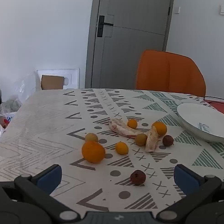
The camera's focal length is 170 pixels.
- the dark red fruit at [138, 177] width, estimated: 2.6 cm
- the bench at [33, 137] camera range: 32.8 cm
